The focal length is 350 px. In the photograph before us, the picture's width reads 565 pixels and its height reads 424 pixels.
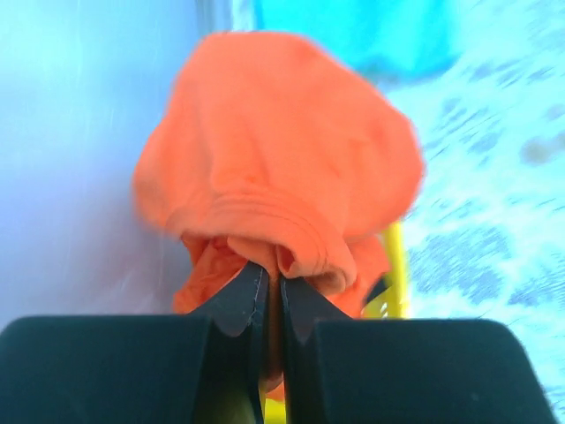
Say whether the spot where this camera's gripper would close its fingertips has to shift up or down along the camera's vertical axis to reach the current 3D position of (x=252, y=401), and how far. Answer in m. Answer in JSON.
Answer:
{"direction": "down", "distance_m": 0.019}

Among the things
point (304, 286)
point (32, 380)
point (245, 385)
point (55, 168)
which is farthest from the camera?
point (55, 168)

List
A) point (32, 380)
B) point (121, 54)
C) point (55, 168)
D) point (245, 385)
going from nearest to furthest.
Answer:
point (32, 380) → point (245, 385) → point (55, 168) → point (121, 54)

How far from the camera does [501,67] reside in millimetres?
429

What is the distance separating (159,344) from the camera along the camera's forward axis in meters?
0.032

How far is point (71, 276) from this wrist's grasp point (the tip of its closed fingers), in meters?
0.170

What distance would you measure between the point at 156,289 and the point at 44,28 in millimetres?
235

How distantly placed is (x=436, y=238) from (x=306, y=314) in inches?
16.18

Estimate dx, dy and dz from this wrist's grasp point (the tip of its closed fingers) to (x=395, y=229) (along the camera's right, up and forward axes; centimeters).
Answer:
(14.0, 0.2, 24.8)

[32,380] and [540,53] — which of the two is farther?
[540,53]

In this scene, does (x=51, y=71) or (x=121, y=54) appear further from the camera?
(x=121, y=54)

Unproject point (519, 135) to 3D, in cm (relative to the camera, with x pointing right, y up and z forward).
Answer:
(30.3, 9.9, 42.4)

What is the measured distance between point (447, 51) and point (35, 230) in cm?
47.6

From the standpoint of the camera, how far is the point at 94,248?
0.265 meters

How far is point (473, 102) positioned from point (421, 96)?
6.4 cm

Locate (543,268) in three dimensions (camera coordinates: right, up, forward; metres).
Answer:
(0.327, -0.066, 0.418)

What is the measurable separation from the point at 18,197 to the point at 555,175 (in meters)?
0.540

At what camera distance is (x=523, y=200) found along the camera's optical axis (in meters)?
0.423

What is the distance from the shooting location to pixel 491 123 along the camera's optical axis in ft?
1.411

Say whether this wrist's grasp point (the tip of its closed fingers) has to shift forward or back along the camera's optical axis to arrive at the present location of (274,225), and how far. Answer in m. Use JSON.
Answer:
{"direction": "back", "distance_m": 0.038}

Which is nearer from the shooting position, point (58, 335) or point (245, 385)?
point (58, 335)

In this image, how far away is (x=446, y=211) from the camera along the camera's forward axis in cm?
43.7

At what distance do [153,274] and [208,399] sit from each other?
13.01 inches

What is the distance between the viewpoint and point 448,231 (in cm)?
43.7

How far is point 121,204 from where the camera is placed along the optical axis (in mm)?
301

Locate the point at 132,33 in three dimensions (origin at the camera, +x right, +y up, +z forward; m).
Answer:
(-0.141, 0.179, 0.338)

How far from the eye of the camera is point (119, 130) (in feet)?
1.003
